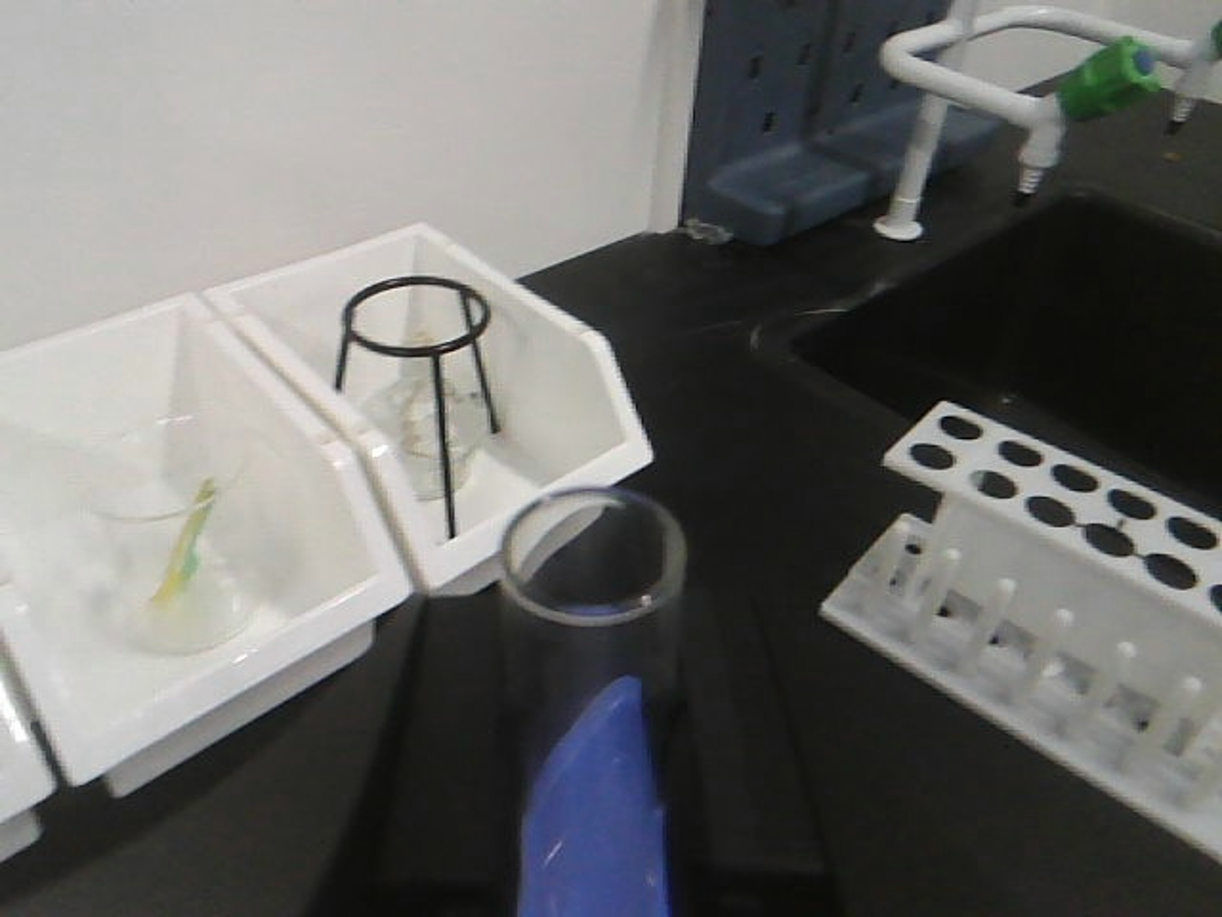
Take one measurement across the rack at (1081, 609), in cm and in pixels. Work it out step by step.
Real span ~ 14.0 cm
Edges: (1008, 730), (1153, 492)
Span in the image = sqrt((1153 - 1008)**2 + (730 - 492)**2) = 279 px
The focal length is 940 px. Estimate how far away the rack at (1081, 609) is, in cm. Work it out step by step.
Distance = focal length * real span / span in the image = 940 * 14.0 / 279 = 47.2 cm
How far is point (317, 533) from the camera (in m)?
0.474
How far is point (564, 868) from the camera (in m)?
0.101
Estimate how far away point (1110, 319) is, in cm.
100.7
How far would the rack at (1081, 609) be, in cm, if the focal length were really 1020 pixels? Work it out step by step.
Distance = focal length * real span / span in the image = 1020 * 14.0 / 279 = 51.2 cm
